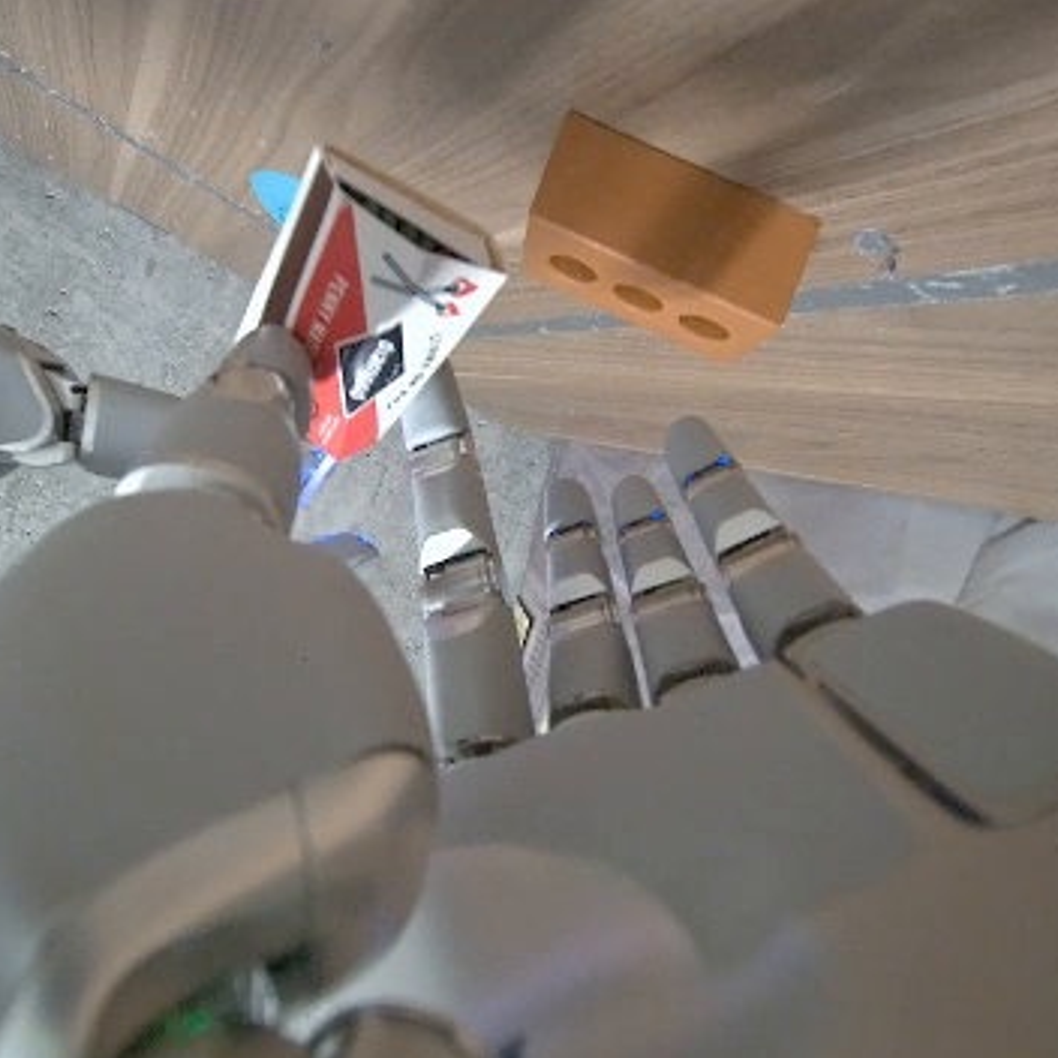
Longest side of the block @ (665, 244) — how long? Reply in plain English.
That's around 100 mm.
